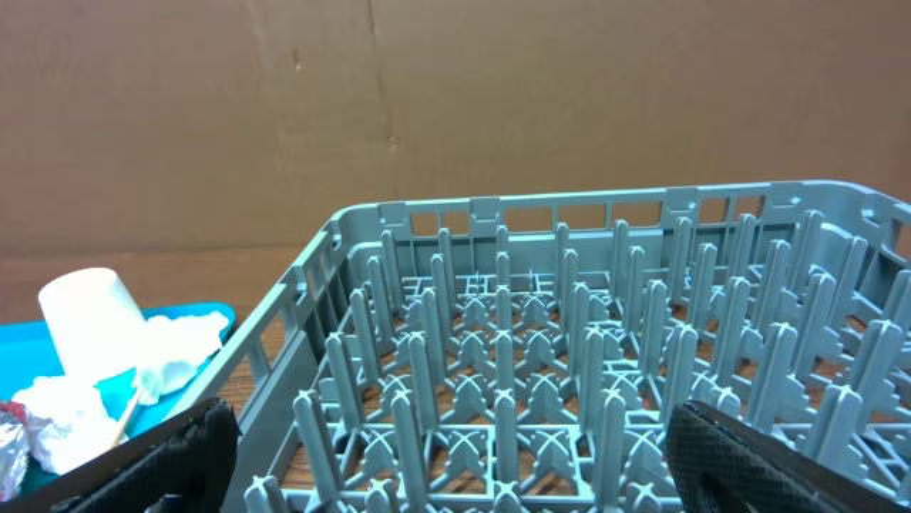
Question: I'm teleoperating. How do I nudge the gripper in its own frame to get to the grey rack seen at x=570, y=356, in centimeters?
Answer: Move the gripper 8.9 centimeters right, 14.7 centimeters down and 21.8 centimeters forward.

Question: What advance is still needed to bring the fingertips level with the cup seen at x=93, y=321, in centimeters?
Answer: Approximately 26.1 centimeters.

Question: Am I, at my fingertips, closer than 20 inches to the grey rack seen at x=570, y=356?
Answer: yes

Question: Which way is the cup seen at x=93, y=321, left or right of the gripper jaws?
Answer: Hmm, left.

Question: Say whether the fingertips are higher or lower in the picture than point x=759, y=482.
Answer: The fingertips are higher in the picture.

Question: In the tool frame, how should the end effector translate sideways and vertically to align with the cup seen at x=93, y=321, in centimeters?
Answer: To line the gripper up with the cup seen at x=93, y=321 in its own frame, it should move 31.1 centimeters left and 14.5 centimeters down.

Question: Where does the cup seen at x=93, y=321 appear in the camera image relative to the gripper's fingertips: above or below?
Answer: The cup seen at x=93, y=321 appears above the gripper's fingertips in the camera image.

